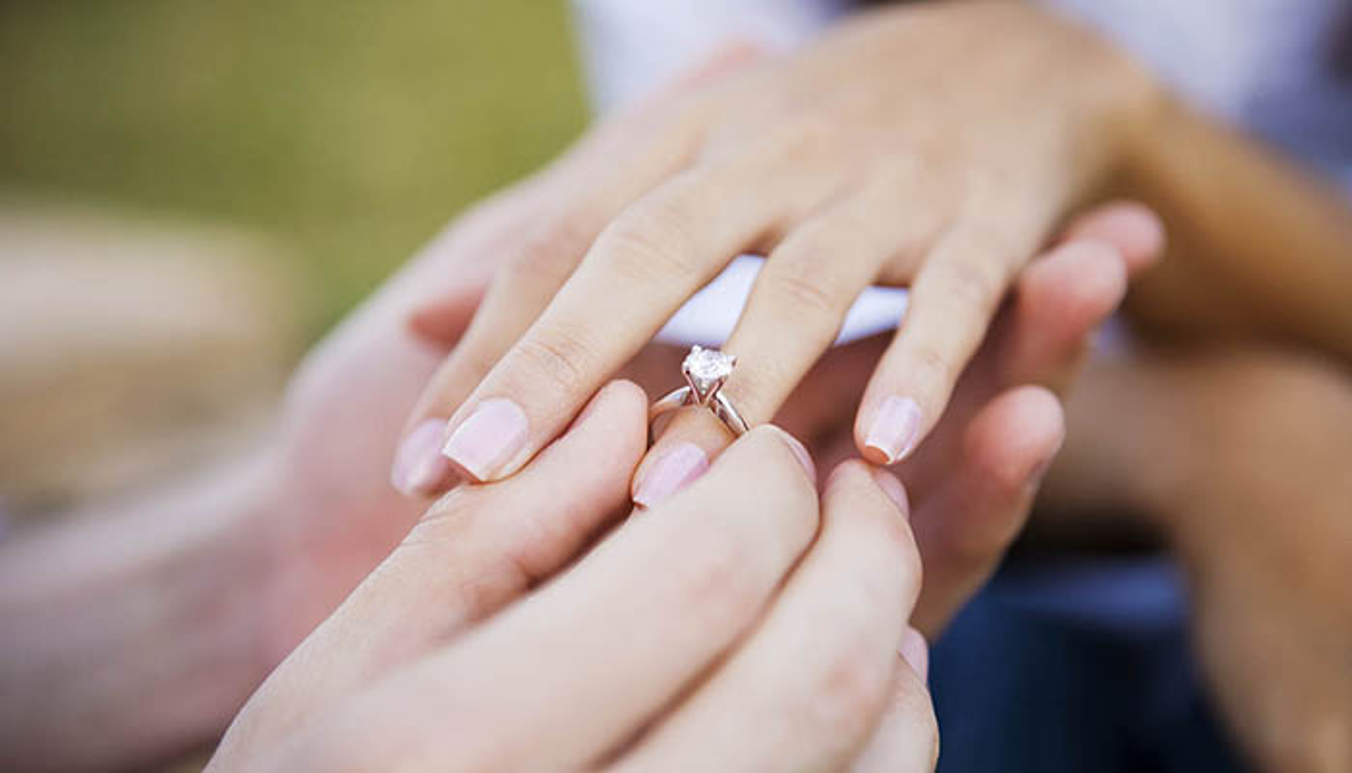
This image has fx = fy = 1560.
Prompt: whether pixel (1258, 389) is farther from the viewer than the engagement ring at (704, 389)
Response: Yes.

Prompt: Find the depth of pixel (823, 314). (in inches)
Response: Roughly 12 in.

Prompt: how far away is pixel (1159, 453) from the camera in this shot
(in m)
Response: Roughly 0.42 m.

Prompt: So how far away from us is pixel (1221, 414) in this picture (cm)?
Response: Roughly 41 cm.

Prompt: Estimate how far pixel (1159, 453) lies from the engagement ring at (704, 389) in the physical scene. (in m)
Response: Roughly 0.19 m.

